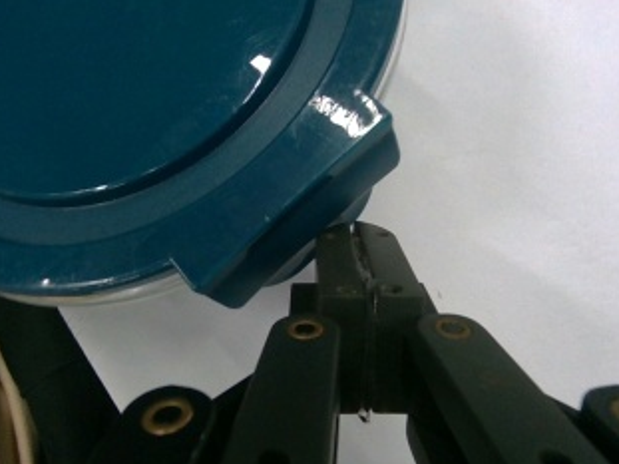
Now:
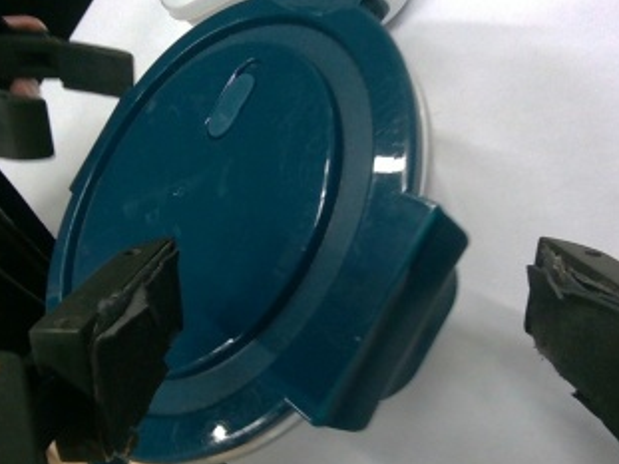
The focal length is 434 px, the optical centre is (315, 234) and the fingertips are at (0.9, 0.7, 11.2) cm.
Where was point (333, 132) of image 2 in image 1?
out of view
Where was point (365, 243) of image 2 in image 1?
[303, 128]
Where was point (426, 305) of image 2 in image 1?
[335, 213]
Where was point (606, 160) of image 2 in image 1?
[517, 141]
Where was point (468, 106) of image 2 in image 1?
[427, 42]
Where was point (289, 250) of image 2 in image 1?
[218, 107]
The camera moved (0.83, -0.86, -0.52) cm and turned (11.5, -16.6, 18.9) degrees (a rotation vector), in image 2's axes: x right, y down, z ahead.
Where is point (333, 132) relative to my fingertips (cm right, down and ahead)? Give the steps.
Match in image 1: out of view, so can't triangulate
Depth by eye ≈ 10.8 cm
Right of the camera = (x - centre x) · depth / focal length = (333 - 315) · 10.8 / 434 = 0.4 cm
Down from the camera = (y - centre y) · depth / focal length = (132 - 234) · 10.8 / 434 = -2.5 cm
Offset = (right, down, depth) - fingertips = (0.4, -2.5, 10.8) - (0.9, 0.7, 11.2) = (-0.5, -3.2, -0.4) cm
Between the fingers? no
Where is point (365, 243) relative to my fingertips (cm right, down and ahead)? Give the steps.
Match in image 1: (303, 128)
Lens distortion: small
Corrected for the turn = (303, 128) rotated by (-11.5, 16.6, -18.9) degrees = (408, 203)
Disparity in x = 408 - 365 = 43 px
Pixels from centre = 408 - 315 = 93 px
Depth = (focal length · move right - pixels from centre · move ahead) / disparity = (434 · 0.83 - 93 · (-0.52)) / 43 = (360.22 - (-48.36)) / 43 = 408.58 / 43 = 9.5 cm
Right of the camera = (x - centre x) · depth / focal length = (365 - 315) · 9.5 / 434 = 1.1 cm
Down from the camera = (y - centre y) · depth / focal length = (243 - 234) · 9.5 / 434 = 0.2 cm
Offset = (right, down, depth) - fingertips = (1.1, 0.2, 9.5) - (0.9, 0.7, 11.2) = (0.2, -0.5, -1.7) cm
Between the fingers? yes
